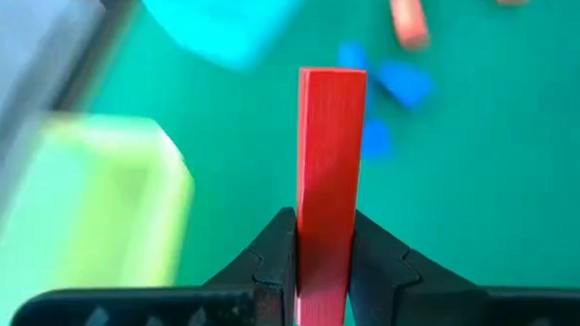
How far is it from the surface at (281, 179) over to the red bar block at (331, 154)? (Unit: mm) That's roughly 231 mm.
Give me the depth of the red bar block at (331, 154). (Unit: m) Depth: 0.080 m.
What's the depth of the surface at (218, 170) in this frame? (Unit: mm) It's 319 mm away.
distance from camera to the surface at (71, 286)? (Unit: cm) Close to 28.8 cm.
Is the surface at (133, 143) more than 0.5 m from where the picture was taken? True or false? False
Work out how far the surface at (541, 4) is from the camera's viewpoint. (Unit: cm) Roughly 35.8 cm from the viewpoint.
